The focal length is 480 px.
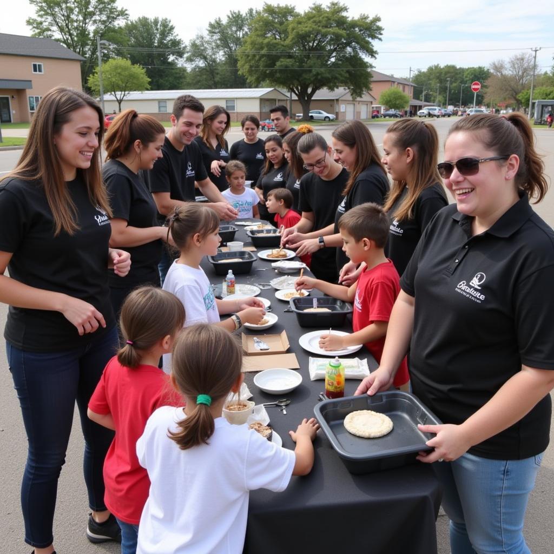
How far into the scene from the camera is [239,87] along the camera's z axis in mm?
75438

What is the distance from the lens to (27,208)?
1979 millimetres

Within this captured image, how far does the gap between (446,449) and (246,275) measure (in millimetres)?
2709

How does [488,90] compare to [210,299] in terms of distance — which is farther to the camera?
[488,90]

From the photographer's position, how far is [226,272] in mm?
4012

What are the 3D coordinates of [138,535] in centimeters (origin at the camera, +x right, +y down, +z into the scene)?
(-44, 83, 154)

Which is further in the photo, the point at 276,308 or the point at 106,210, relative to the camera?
the point at 276,308

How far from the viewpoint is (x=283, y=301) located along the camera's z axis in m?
3.37

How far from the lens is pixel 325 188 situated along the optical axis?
14.5 feet

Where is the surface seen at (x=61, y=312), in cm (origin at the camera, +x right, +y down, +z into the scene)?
(-94, 15, 208)

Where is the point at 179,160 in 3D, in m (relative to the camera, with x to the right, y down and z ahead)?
(-0.91, -1.08, 4.43)

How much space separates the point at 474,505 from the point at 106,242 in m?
1.96

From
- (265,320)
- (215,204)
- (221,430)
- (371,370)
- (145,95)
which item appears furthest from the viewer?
(145,95)

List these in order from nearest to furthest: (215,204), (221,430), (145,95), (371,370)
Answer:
(221,430) < (371,370) < (215,204) < (145,95)

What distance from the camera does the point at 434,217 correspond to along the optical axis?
1944mm

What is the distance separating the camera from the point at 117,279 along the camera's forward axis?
3.08 meters

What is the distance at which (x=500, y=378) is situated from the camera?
1.60 m

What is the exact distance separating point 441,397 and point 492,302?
0.44m

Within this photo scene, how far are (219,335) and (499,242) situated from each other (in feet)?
3.15

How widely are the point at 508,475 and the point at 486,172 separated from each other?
3.37 ft

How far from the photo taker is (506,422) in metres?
1.52

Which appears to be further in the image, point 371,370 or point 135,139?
point 135,139

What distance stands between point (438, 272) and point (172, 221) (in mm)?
1545
